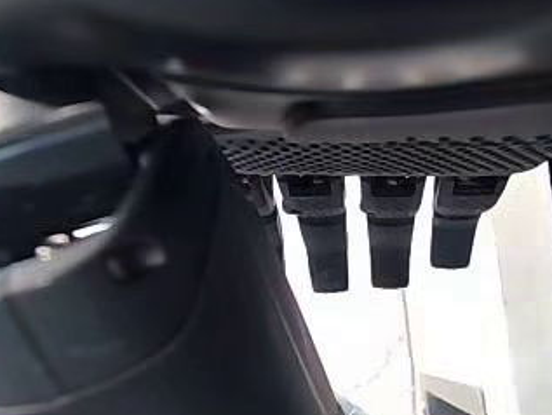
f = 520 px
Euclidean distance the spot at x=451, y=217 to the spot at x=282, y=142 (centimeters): 8.5
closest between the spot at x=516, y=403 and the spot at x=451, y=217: spot at x=451, y=217
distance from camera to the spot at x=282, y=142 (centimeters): 8.6
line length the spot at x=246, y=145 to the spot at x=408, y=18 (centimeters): 4.5
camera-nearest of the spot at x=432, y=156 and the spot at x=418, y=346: spot at x=432, y=156
